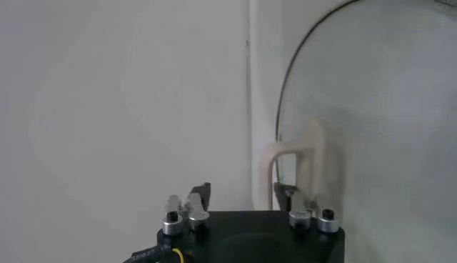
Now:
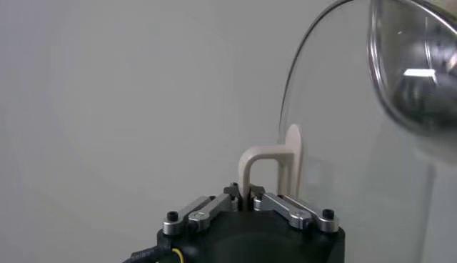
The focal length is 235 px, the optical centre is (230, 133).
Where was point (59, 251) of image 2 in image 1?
out of view
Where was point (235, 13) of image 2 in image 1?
out of view
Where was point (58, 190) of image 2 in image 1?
out of view
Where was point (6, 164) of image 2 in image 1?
out of view
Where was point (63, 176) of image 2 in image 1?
out of view
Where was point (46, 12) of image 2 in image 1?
out of view
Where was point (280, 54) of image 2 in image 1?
out of view
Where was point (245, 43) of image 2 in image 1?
out of view
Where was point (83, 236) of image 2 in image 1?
out of view
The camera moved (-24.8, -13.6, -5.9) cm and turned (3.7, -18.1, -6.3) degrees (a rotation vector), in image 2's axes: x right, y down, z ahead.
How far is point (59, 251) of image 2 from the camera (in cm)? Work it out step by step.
Match in image 1: out of view, so can't triangulate
Depth ≈ 74.6 cm
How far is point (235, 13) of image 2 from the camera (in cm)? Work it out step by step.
Match in image 1: out of view, so can't triangulate
Depth ≈ 51.9 cm
